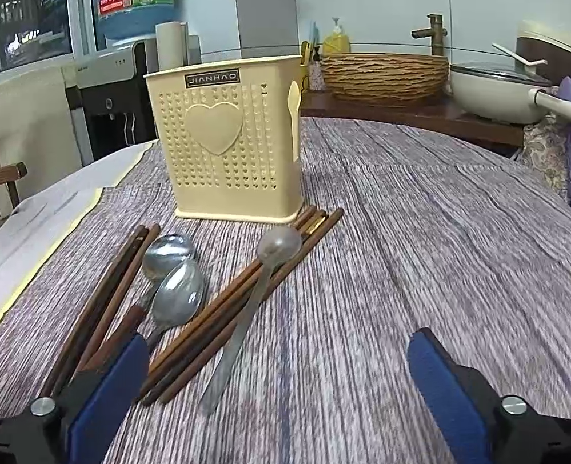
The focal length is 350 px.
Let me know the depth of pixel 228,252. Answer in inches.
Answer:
11.6 in
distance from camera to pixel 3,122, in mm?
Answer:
748 mm
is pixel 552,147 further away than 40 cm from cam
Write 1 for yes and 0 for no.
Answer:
1
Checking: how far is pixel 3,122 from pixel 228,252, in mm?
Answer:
964 mm
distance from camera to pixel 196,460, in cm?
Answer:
13.6 cm
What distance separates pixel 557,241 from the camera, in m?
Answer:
0.268 m
